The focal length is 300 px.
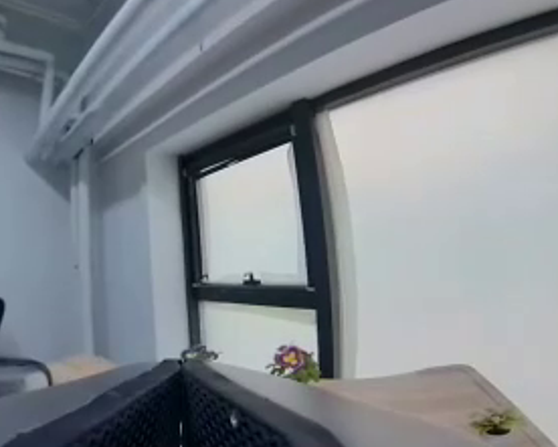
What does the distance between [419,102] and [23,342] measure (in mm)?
2864

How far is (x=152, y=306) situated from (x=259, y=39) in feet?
4.917

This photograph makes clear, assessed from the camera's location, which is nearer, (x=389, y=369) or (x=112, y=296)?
(x=389, y=369)

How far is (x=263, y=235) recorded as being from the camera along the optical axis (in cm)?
160.7

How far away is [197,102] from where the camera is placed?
57.05 inches

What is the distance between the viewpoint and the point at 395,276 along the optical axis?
1.261 meters

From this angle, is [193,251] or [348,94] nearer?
[348,94]

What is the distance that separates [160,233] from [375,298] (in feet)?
3.934

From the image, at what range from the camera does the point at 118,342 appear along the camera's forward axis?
6.111 ft

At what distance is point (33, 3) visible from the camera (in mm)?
1600

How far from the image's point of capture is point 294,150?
55.91 inches

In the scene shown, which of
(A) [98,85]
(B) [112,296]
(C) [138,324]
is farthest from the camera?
(B) [112,296]

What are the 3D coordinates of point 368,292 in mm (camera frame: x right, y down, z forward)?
(383, 285, 1325)

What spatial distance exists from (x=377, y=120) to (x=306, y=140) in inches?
12.30

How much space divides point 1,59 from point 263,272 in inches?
97.37

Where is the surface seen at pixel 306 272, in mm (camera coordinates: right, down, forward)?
(126, 218, 1422)

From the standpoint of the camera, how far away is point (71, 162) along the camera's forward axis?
197.8 cm

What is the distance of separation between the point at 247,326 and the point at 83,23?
2797mm

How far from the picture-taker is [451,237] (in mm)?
1140

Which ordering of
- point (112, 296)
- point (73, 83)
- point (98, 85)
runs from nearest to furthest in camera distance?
point (73, 83) → point (98, 85) → point (112, 296)

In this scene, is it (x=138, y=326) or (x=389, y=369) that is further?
(x=138, y=326)

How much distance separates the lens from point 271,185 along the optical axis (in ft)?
5.155

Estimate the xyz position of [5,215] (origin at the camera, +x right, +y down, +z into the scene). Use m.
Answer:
(-2.024, -0.048, 1.685)
